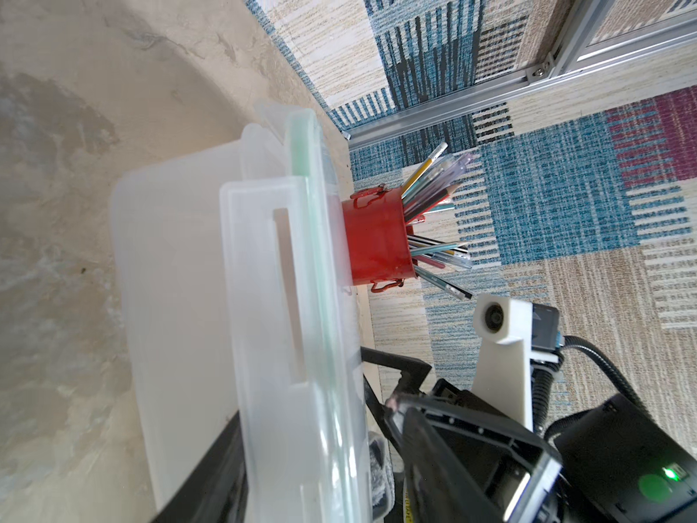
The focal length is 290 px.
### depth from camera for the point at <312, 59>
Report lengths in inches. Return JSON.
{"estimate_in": 16.3}

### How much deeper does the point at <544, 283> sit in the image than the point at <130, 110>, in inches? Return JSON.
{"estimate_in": 14.6}

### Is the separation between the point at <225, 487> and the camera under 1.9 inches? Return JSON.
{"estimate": false}

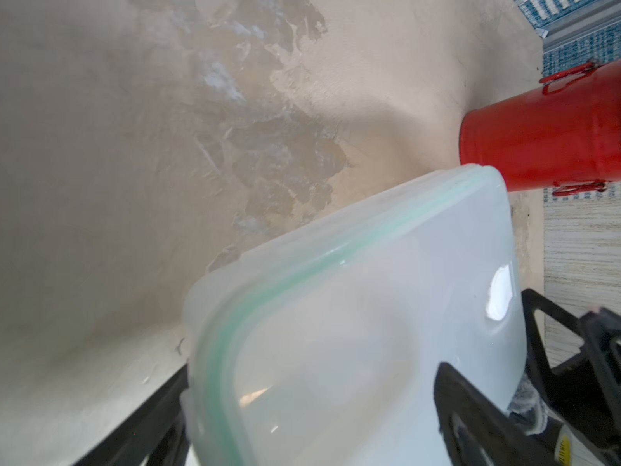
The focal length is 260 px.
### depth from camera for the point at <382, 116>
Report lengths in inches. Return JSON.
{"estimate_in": 8.0}

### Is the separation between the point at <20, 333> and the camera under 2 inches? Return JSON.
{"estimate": false}

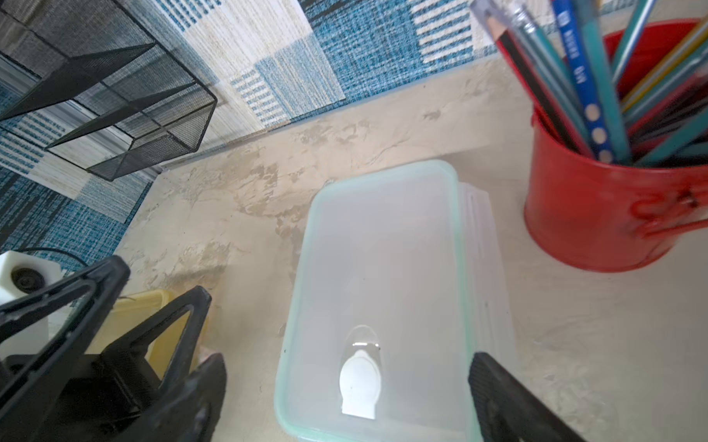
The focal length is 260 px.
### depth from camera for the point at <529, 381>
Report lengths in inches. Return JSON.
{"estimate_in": 7.4}

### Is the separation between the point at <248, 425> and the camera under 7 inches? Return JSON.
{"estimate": false}

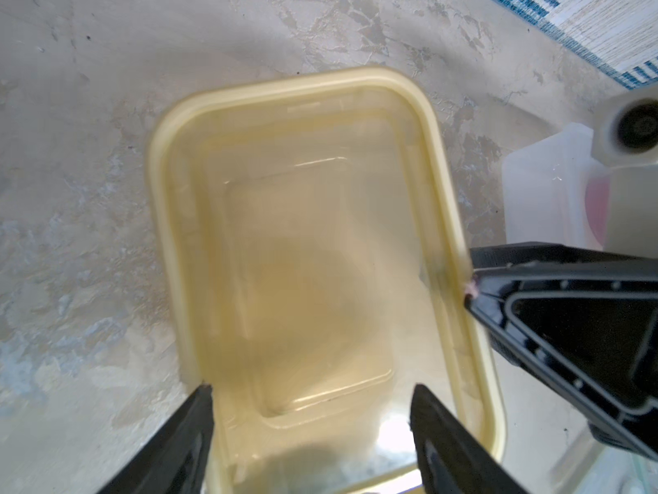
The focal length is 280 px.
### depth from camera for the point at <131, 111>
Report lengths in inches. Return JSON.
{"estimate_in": 5.9}

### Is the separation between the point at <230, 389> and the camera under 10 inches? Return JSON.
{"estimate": true}

